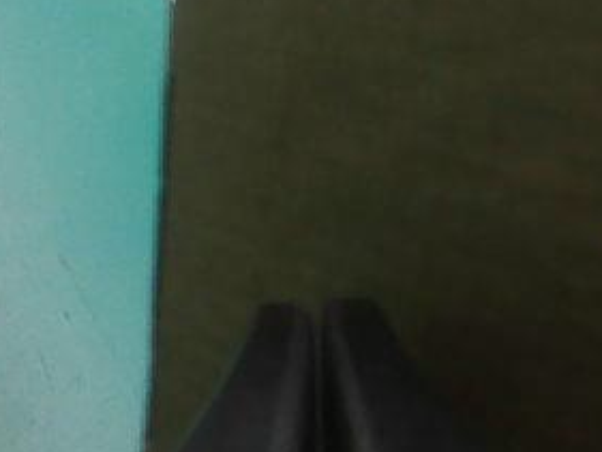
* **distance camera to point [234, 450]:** 9 cm
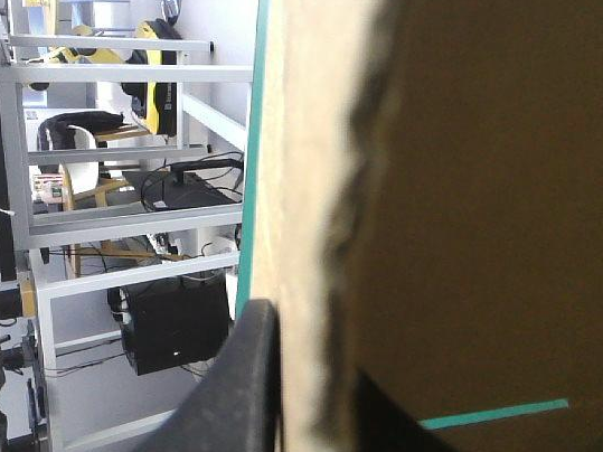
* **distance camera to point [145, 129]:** 342 cm
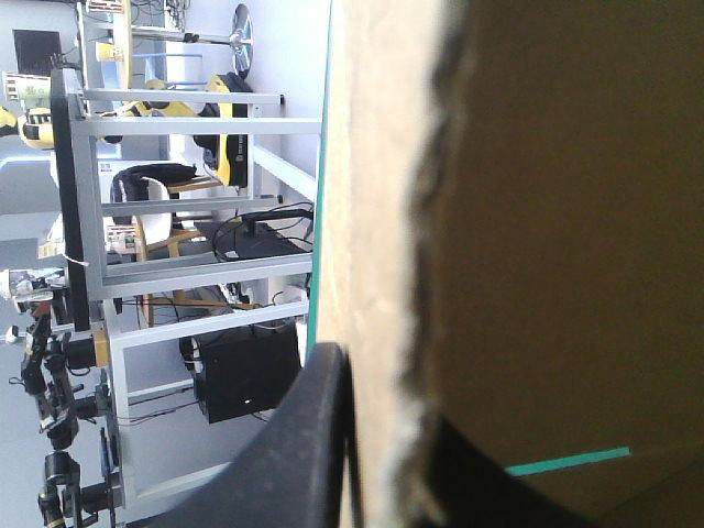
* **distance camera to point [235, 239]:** 236 cm
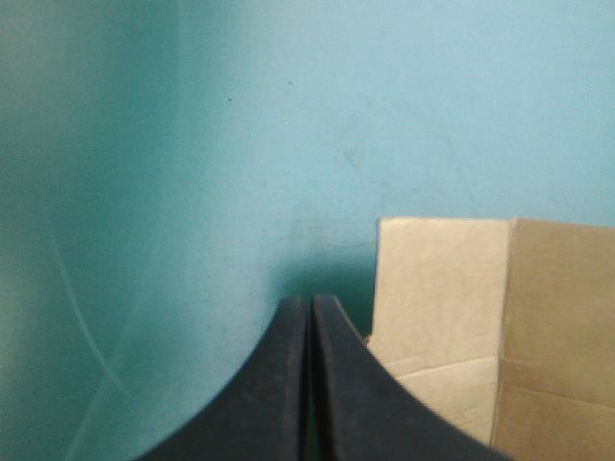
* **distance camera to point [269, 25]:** 34 cm
